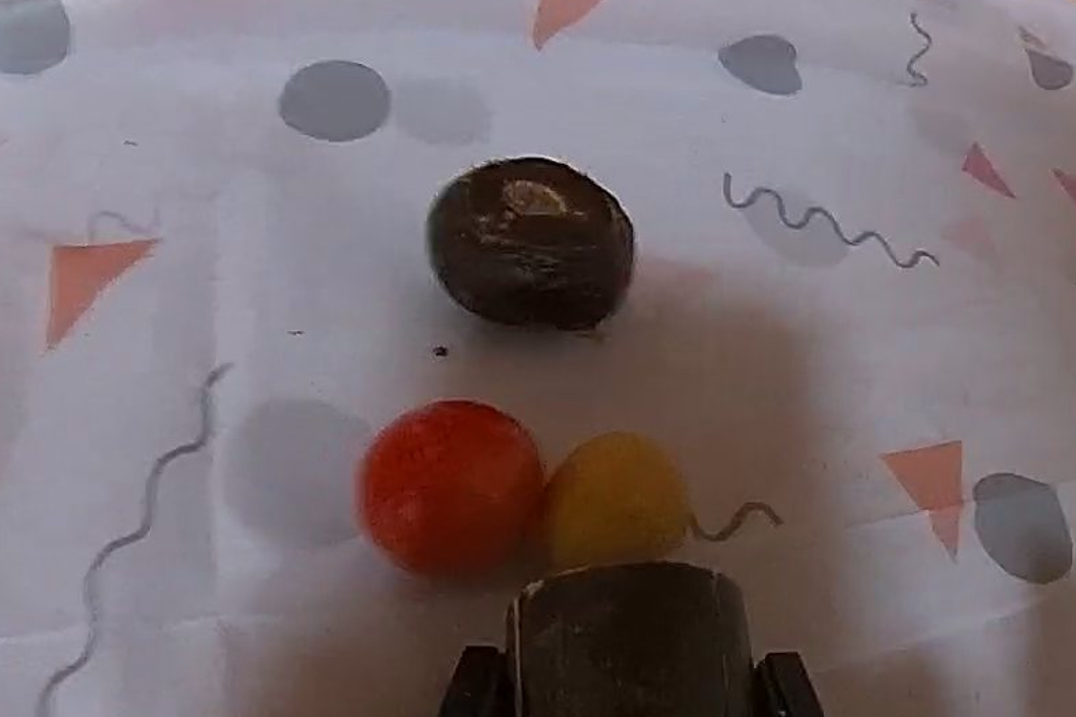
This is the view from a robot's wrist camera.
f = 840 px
Which way along the image's horizontal axis does the red tomato at pixel (447,494) need to go to meet the small yellow ball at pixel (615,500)? Reply with left or right.
=> right
Considering only width, is the red tomato at pixel (447,494) too wide to pass between fingers opened to 7 centimetres? (Y/N)
=> N
Hey, can you tell me if the dark round fruit at pixel (532,241) is narrower than 6 centimetres? (Y/N)
=> Y
Image question: is the small yellow ball up or down from the dark round fruit at pixel (532,241)?
=> down
